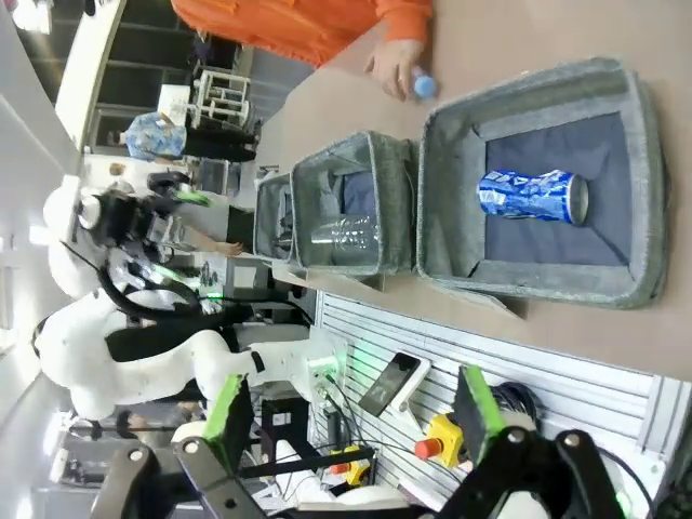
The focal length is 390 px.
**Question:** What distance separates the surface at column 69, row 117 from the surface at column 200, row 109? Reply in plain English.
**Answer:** My estimate is 6.8ft.

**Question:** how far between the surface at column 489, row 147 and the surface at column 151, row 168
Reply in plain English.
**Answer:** That's roughly 15.9ft.

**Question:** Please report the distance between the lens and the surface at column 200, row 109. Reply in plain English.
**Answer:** I'd say 15.3ft.

